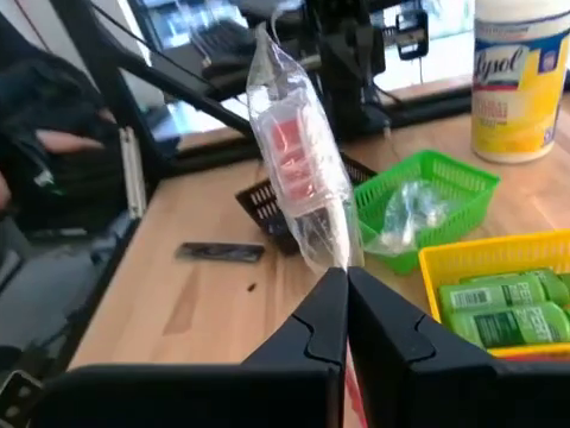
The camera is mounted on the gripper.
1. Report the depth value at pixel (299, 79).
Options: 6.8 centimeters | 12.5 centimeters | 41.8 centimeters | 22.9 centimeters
12.5 centimeters
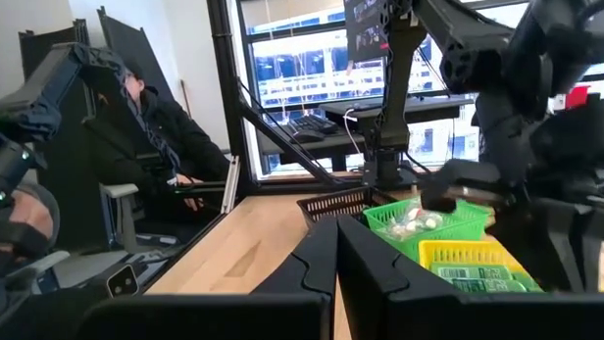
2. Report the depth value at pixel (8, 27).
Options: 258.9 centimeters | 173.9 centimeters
258.9 centimeters
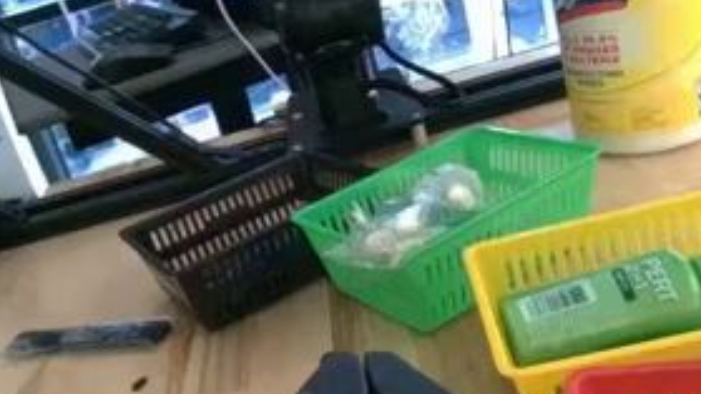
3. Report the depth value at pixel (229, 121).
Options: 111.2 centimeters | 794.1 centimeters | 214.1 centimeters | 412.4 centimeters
111.2 centimeters
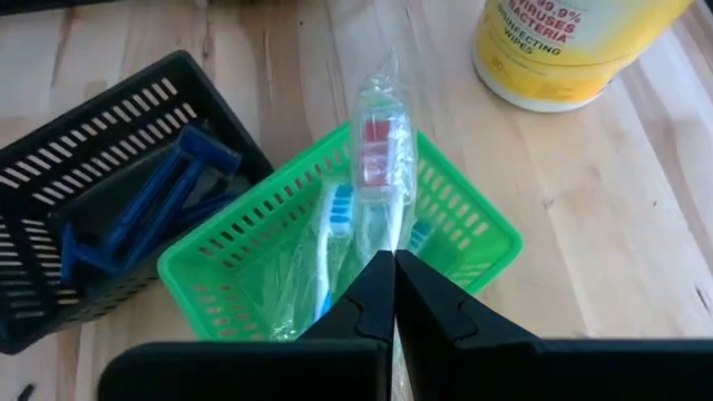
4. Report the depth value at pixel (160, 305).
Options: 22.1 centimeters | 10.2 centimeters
22.1 centimeters
